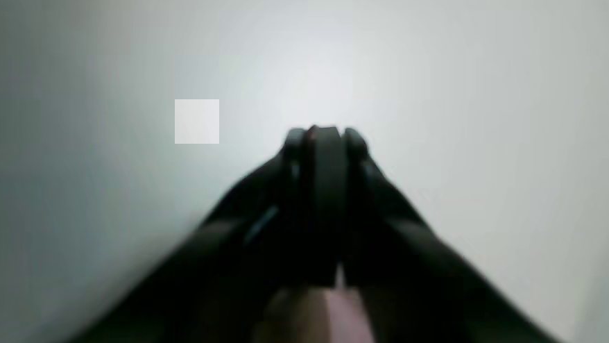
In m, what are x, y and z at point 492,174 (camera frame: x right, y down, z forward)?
(0.121, 0.002, 0.238)

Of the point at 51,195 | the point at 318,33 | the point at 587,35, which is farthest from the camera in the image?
the point at 587,35

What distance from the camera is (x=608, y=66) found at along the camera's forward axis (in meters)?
0.30

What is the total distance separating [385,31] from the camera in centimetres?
23.3

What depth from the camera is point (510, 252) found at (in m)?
0.23

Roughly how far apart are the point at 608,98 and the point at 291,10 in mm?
264

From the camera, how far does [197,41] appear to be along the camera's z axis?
195 millimetres

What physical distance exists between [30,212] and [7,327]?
45mm

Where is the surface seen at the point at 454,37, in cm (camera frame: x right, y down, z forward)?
(10.1, -9.0, 25.1)

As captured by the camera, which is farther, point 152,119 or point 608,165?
point 608,165

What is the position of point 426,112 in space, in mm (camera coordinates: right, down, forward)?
(76, -36, 232)

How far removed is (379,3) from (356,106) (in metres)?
0.07

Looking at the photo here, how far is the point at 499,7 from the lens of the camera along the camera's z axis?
0.27 m

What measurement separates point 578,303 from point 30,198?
31.5 cm

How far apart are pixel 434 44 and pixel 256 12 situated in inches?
4.60

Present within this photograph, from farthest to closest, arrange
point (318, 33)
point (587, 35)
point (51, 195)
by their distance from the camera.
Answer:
point (587, 35), point (318, 33), point (51, 195)

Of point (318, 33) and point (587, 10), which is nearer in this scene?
point (318, 33)

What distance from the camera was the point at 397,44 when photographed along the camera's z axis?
23.5cm

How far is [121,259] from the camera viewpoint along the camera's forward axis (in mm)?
165

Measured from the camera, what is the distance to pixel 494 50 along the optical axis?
0.858 ft

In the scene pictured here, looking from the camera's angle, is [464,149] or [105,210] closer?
[105,210]

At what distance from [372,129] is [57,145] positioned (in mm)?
155

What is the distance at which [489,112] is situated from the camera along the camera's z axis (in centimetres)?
24.8
